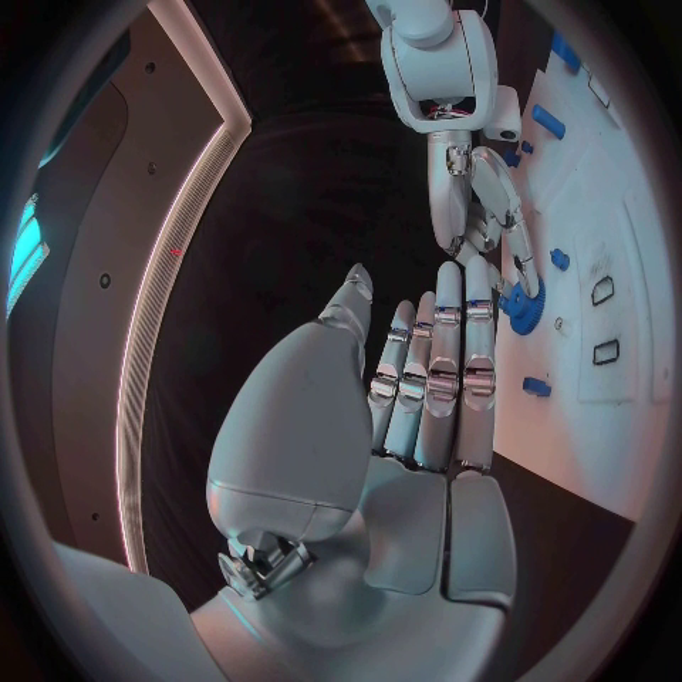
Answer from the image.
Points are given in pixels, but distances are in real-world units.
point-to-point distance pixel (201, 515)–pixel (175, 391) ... 0.469 metres.
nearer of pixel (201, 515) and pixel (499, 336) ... Pixel (499, 336).
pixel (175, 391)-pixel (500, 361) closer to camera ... Pixel (500, 361).
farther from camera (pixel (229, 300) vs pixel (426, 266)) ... Pixel (229, 300).
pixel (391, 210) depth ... 0.691 metres.
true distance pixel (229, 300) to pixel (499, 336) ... 0.897 metres.
